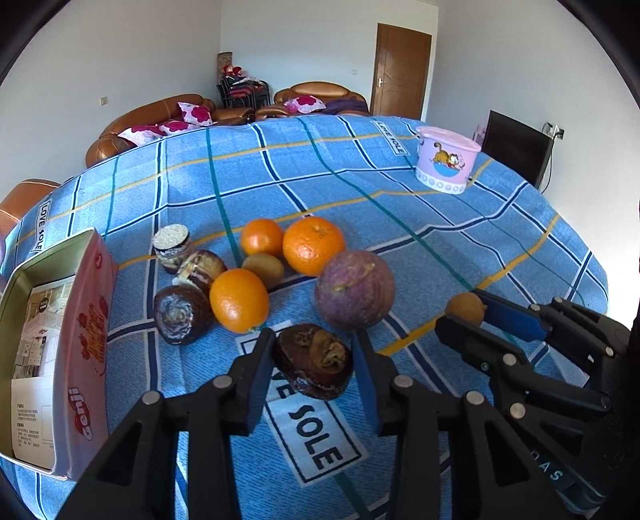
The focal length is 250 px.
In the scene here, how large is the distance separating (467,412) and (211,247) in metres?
0.21

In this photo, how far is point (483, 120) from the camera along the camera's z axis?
198.9 centimetres

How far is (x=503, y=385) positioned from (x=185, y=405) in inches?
4.85

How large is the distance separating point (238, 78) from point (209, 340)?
13.476 ft

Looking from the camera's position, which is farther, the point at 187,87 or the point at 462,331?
the point at 187,87

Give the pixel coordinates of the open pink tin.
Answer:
(86,320)

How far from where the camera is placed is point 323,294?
13.0cm

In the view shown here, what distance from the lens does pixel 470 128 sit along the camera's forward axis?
226.8 cm

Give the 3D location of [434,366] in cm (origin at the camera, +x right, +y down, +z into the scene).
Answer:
(7.6, 5.8, 13.2)

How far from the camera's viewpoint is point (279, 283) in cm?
17.8

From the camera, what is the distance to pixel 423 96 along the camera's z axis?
3.00 metres

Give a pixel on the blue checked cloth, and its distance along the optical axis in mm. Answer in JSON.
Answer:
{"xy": [400, 200], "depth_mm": 265}

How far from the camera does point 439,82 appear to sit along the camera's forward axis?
2562 millimetres

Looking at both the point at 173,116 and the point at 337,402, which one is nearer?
the point at 337,402

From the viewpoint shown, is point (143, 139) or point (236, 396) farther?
point (143, 139)

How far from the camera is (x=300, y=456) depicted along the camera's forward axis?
9.7 cm

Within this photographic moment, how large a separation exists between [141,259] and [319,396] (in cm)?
20.0

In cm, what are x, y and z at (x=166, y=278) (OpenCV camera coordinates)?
(-12.2, 0.4, 17.8)

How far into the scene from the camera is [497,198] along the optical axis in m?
0.29
